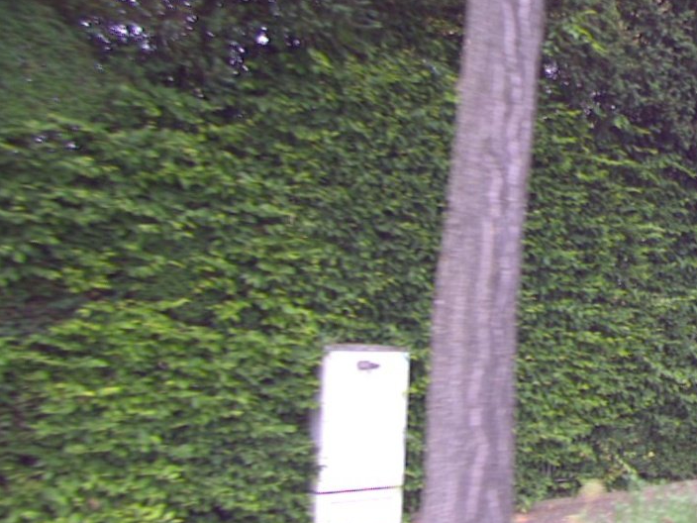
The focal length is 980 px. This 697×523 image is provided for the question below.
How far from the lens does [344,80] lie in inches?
235

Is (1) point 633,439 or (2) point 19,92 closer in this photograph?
(2) point 19,92

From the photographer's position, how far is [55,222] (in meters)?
5.27

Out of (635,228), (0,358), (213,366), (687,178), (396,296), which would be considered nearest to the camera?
(0,358)

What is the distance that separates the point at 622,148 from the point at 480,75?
4.59 meters

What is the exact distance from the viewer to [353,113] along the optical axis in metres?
6.04

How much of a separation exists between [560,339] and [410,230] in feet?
4.86

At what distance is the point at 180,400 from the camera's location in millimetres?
5630

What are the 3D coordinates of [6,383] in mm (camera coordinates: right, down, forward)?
(-1597, 580, 5208)

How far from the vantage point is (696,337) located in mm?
7550

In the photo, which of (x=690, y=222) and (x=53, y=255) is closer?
(x=53, y=255)

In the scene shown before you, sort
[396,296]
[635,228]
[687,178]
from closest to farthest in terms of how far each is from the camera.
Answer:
[396,296], [635,228], [687,178]

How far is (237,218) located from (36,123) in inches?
41.9

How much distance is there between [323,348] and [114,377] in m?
1.13

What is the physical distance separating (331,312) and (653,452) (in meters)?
3.00

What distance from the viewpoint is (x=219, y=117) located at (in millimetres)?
5826

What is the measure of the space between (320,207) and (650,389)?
9.69 ft

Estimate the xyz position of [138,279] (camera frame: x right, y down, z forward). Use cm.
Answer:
(-105, 10, 550)

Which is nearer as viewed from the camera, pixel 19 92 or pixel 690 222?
pixel 19 92

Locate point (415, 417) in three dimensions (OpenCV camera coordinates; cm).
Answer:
(43, 97, 637)

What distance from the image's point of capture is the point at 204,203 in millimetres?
5663

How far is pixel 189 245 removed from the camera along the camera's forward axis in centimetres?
564

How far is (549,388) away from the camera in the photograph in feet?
22.6
